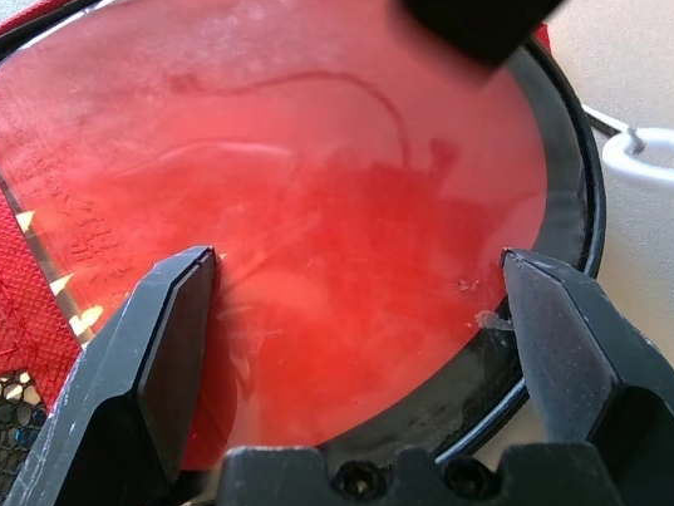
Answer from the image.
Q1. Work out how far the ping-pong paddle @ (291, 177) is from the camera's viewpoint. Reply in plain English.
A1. Depth: 0.131 m.

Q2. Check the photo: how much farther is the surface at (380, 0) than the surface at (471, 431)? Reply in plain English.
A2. 0.049 m.

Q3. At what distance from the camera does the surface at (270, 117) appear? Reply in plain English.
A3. Its depth is about 0.137 m.

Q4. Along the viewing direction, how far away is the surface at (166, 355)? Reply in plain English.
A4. I'd say 0.083 m.

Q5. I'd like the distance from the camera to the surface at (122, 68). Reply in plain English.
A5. Around 0.139 m.

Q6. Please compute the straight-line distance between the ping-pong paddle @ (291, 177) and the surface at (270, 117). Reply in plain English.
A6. Around 0.020 m.

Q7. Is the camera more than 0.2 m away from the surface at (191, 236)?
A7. no

